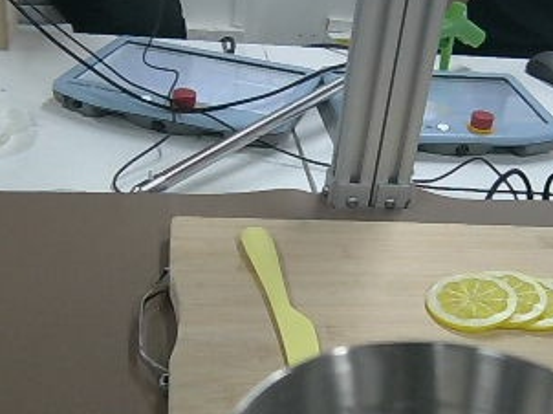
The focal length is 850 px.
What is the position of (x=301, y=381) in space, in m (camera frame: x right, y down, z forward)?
(0.007, 0.046, 0.224)

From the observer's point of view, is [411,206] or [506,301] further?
[411,206]

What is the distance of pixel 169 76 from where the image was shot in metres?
1.104

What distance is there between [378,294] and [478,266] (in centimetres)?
8.9

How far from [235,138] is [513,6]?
0.922 m

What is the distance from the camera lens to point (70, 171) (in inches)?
36.41

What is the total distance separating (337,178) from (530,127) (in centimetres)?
50.9

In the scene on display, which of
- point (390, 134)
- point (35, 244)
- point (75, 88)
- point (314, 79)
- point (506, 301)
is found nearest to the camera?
point (506, 301)

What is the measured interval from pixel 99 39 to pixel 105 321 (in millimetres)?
783

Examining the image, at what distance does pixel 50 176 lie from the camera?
2.984ft

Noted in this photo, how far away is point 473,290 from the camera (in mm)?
561

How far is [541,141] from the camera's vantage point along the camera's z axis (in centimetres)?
106.2

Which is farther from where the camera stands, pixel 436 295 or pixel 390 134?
pixel 390 134

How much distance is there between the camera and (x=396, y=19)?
2.006ft

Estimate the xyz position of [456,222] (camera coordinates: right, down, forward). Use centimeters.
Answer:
(14.6, 1.3, 68.2)

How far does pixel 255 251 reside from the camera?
1.902 ft

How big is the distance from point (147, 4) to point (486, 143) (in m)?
0.634

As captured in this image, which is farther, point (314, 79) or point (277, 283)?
point (314, 79)

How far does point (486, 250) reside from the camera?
2.046 feet

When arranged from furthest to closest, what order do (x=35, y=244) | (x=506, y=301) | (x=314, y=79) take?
(x=314, y=79), (x=35, y=244), (x=506, y=301)

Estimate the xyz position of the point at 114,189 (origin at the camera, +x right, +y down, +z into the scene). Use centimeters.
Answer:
(-16.7, -1.8, 89.6)

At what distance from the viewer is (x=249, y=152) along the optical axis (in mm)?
998

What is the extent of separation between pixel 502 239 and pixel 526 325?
11.7cm
